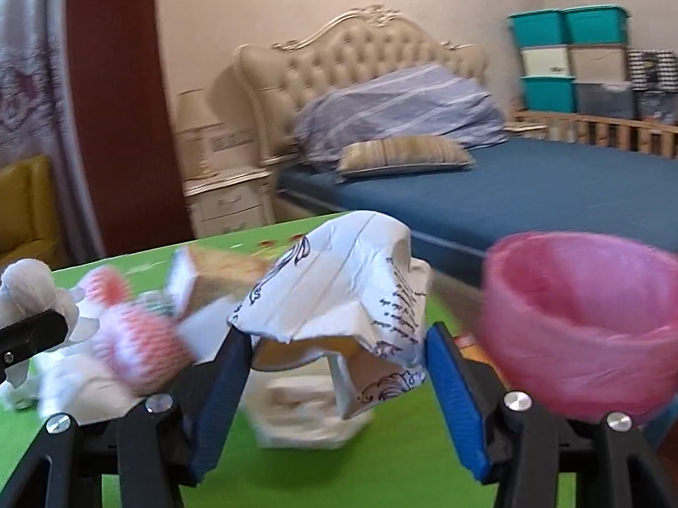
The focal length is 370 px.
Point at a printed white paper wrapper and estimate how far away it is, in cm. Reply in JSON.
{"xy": [345, 296], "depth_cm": 11.3}
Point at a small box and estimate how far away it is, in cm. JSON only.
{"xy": [546, 92], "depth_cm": 282.2}
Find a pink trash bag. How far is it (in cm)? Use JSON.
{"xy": [602, 312], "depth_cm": 37.1}
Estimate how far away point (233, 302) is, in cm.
27.7
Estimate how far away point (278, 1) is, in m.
1.98
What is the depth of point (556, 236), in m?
0.39
